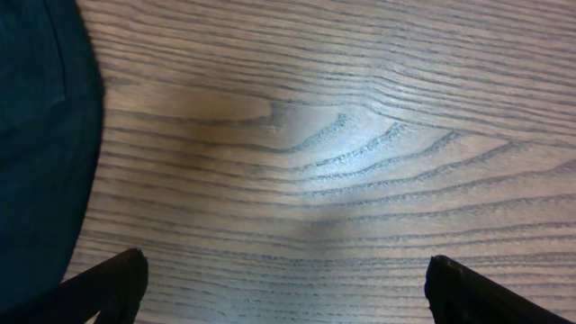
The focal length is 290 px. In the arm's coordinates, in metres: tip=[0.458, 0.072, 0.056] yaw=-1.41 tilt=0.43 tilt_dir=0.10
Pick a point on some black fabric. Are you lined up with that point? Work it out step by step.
Black fabric: at (50, 84)
Where the gripper would land: (283, 222)
Error right in the image ~ -0.114 m
Error up in the image ~ 0.069 m
Image right, in the arm's axes = (cos(yaw), sin(yaw)) = (cos(-1.41), sin(-1.41)) = (0.160, -0.987)
Image up, in the arm's axes = (-sin(yaw), cos(yaw)) = (0.987, 0.160)
Move = error right * image right + error up * image up = -0.114 * (0.160, -0.987) + 0.069 * (0.987, 0.160) = (0.050, 0.124) m
Goal = tip + move = (0.458, 0.072) + (0.050, 0.124) = (0.508, 0.196) m
Distance to move = sqrt(0.050**2 + 0.124**2) = 0.134 m
Lined up (within 0.02 m)? 0.134 >= 0.02, so no
